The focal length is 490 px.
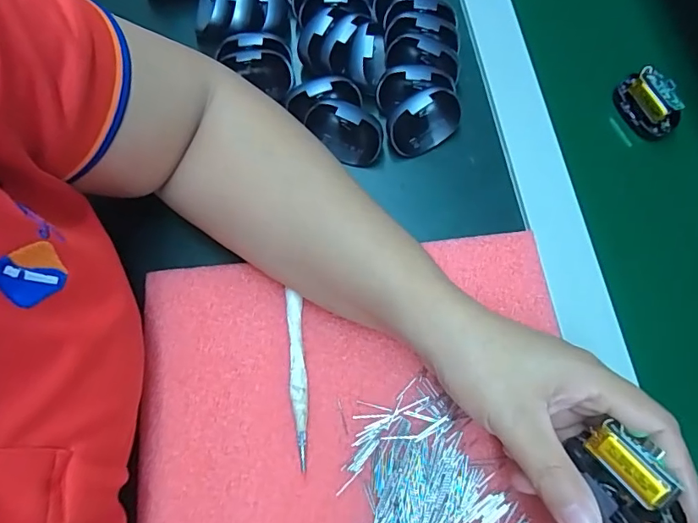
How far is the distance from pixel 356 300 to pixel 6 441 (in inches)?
6.52

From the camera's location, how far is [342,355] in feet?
1.03

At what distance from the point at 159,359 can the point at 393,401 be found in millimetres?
147

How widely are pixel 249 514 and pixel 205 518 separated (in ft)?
0.08

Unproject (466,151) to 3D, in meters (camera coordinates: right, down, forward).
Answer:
(0.090, -0.084, 0.369)

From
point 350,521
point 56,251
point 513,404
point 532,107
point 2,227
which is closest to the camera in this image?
point 2,227

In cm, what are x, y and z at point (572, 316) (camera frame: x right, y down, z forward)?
(14.9, 3.6, 32.6)

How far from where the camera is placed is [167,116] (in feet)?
0.92

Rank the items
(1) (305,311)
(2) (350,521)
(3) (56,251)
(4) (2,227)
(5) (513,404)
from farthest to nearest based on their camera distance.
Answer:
1. (1) (305,311)
2. (2) (350,521)
3. (5) (513,404)
4. (3) (56,251)
5. (4) (2,227)

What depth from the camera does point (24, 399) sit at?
0.662 feet

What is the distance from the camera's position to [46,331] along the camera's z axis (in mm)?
208

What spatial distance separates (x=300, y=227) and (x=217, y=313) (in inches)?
3.51

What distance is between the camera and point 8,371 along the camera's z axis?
7.74 inches

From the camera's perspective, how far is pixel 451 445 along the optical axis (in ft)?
0.97

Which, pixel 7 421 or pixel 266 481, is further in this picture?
pixel 266 481

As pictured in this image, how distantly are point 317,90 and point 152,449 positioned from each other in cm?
25.5

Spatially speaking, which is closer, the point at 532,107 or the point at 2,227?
the point at 2,227

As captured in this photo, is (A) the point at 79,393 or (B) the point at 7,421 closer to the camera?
(B) the point at 7,421

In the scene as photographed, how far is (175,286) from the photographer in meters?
0.33

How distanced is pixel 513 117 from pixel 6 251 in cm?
33.8

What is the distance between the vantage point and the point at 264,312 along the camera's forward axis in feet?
1.06

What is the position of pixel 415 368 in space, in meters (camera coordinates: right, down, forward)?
(0.042, 0.066, 0.312)

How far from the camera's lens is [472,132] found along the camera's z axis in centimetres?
37.5
